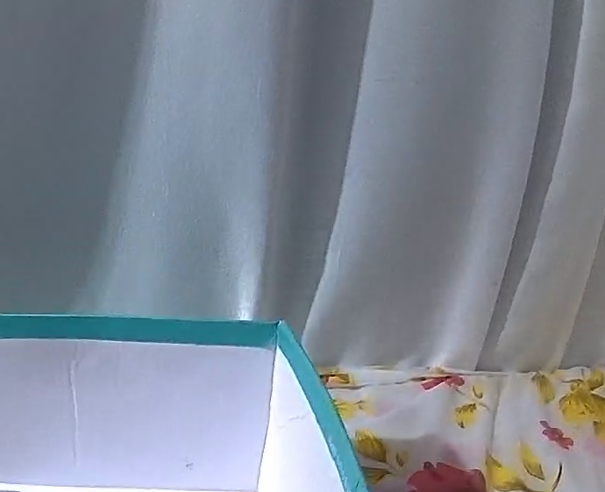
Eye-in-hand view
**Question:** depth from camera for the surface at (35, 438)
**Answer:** 32.2 cm.

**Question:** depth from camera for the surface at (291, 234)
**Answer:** 43.5 cm.

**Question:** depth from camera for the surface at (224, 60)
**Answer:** 37.7 cm.

